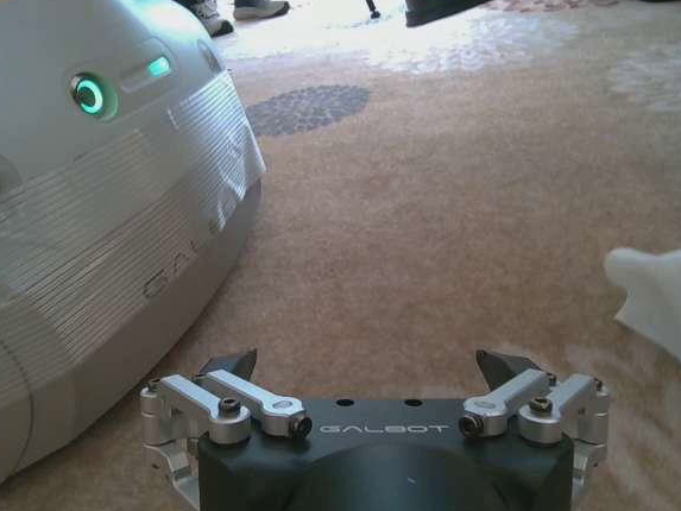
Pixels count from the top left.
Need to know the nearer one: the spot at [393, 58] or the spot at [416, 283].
Closer: the spot at [416, 283]
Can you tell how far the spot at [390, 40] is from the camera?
The depth is 46.7 inches.
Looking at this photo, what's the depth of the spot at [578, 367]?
Approximately 11.4 inches.
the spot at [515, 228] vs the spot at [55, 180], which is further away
The more distant is the spot at [515, 228].
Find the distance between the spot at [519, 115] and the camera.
Roughly 25.2 inches.
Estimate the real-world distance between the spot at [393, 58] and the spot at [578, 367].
That's roughly 35.3 inches.
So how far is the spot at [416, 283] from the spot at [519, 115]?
Straight line: 15.1 inches.
